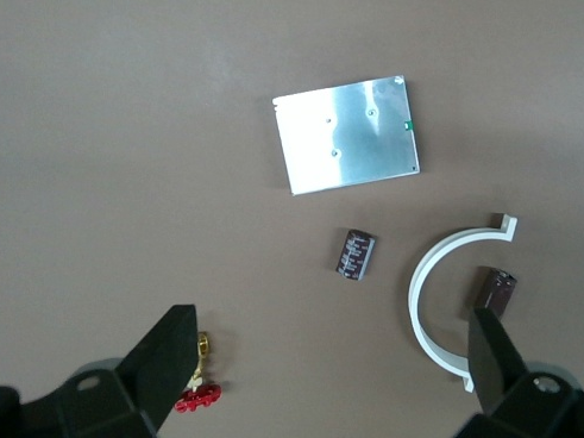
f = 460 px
Question: vertical gripper-frame offset to the white curved bracket at (454, 363) in millimeters?
Answer: In the end effector frame, the vertical misalignment between the approach axis and the white curved bracket at (454, 363) is 194 mm down.

Question: gripper has to go left to reach the white curved bracket at (454, 363)?
Answer: no

Question: How much space is there between your fingertips and the metal plate at (349, 133) in millimeters?
Answer: The metal plate at (349, 133) is located 306 mm from the end effector's fingertips.

Question: I need the approach-axis distance from the fingertips to the white curved bracket at (454, 363). Use millimeters.
Answer: Measured along the approach axis, the fingertips are short of the white curved bracket at (454, 363) by 326 mm.

